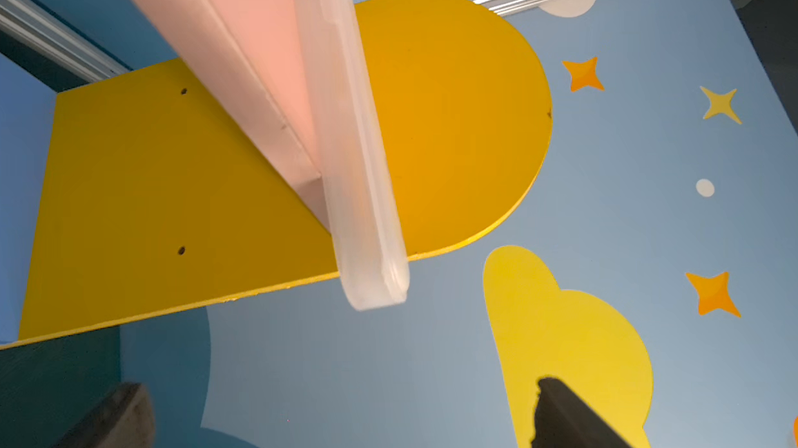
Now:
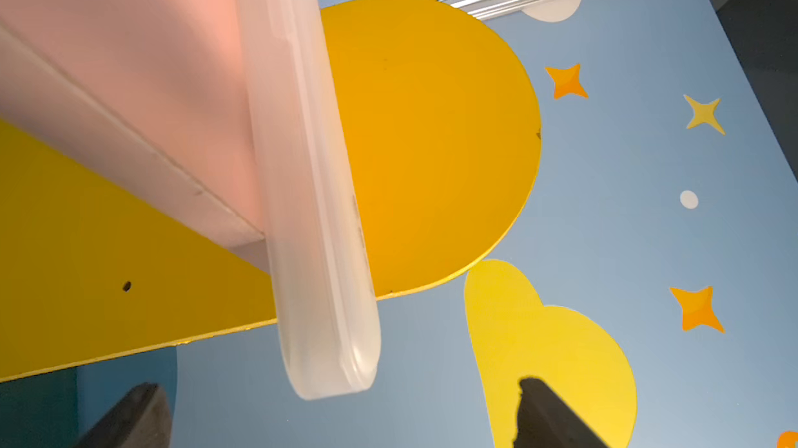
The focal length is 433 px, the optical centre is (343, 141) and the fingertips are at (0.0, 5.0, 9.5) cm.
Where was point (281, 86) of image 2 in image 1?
[331, 61]
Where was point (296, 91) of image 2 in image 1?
[346, 61]
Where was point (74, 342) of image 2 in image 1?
[137, 297]
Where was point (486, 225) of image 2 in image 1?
[502, 193]
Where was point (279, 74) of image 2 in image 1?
[330, 51]
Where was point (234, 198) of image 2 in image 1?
[304, 137]
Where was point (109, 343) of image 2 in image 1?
[169, 299]
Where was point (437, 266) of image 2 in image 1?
[458, 230]
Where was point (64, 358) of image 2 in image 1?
[127, 312]
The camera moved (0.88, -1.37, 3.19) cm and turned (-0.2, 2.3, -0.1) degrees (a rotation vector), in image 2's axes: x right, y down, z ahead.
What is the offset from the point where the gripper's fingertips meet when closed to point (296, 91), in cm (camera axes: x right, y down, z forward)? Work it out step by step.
In image 1: (346, 61)
Lens distortion: small
Corrected for the turn = (346, 61) rotated by (0.2, -2.3, 0.1) degrees = (329, 59)
Shift in x = 329 - 296 = 33 px
Pixels from centre = 329 - 343 = -14 px
Depth = (focal length * move right - pixels from centre * move ahead) / shift = (433 * 0.88 - (-14) * 3.19) / 33 = (381.04 - (-44.66)) / 33 = 425.7 / 33 = 12.9 cm
Right of the camera = (x - centre x) * depth / focal length = (296 - 343) * 12.9 / 433 = -1.4 cm
Down from the camera = (y - centre y) * depth / focal length = (91 - 141) * 12.9 / 433 = -1.5 cm
From the fingertips = (right, down, depth) - fingertips = (-1.4, -1.5, 12.9) - (0.0, 5.0, 9.5) = (-1.4, -6.5, 3.4) cm
Between the fingers? no
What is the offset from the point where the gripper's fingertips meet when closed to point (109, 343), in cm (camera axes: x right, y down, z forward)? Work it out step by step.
In image 1: (169, 299)
Lens distortion: small
Corrected for the turn = (169, 299) rotated by (0.2, -2.3, 0.1) degrees = (148, 300)
Shift in y = 300 - 343 = -43 px
Pixels from centre = 300 - 141 = 159 px
Depth = (focal length * move down - pixels from centre * move ahead) / shift = (433 * (-1.37) - 159 * 3.19) / (-43) = (-593.21 - 507.21) / (-43) = -1100.42 / (-43) = 25.6 cm
Right of the camera ≈ -13.8 cm
Down from the camera ≈ 11.1 cm
From the fingertips = (right, down, depth) - fingertips = (-13.8, 11.1, 25.6) - (0.0, 5.0, 9.5) = (-13.8, 6.1, 16.1) cm
Between the fingers? no
